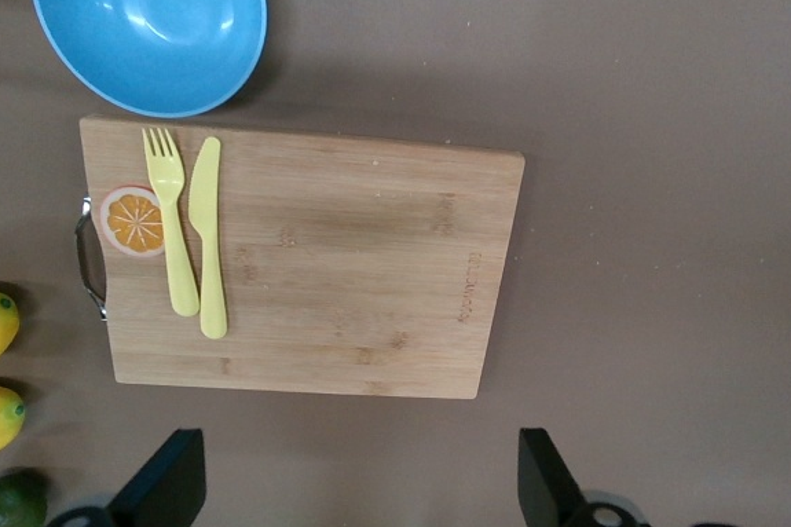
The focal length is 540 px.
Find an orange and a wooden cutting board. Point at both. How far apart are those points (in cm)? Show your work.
Orange: at (131, 224), depth ≈ 40.6 cm
Wooden cutting board: at (366, 245), depth ≈ 43.0 cm
Offset across the image ≈ 18.0 cm
Depth offset = 43.0 − 40.6 = 2.4 cm
Total distance = √(offset across the image² + depth offset²) = √(18.0² + 2.4²) = 18.2 cm
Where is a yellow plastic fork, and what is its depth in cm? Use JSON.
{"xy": [161, 150], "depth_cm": 38.6}
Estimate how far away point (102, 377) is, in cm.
48.1
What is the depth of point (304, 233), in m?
0.422
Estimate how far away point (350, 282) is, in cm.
44.3
